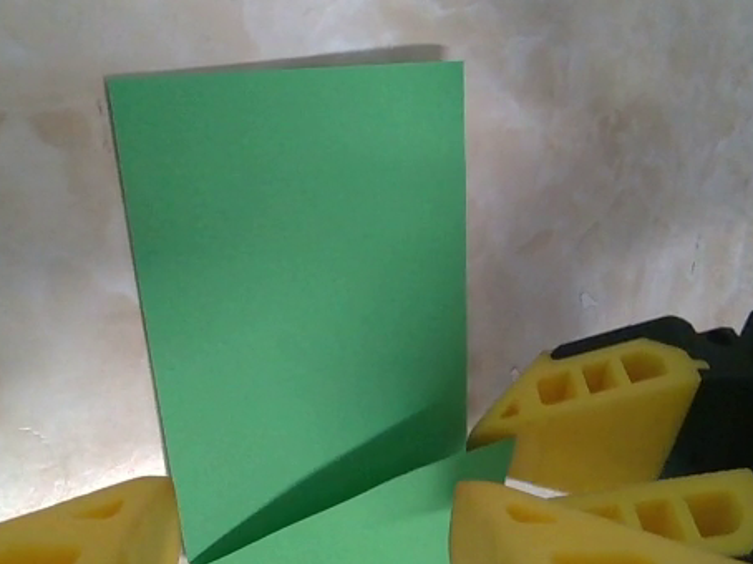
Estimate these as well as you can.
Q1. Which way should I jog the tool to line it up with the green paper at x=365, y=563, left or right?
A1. right

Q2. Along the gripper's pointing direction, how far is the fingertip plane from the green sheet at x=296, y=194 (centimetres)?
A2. 7.3 centimetres

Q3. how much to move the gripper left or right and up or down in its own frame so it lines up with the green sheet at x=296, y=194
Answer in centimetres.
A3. left: 0.4 centimetres, then up: 2.3 centimetres

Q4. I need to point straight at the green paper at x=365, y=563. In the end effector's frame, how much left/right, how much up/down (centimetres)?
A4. right: 1.4 centimetres, then down: 7.6 centimetres

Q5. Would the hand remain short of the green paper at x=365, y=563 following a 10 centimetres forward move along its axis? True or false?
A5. false

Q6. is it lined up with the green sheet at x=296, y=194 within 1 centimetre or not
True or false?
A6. false

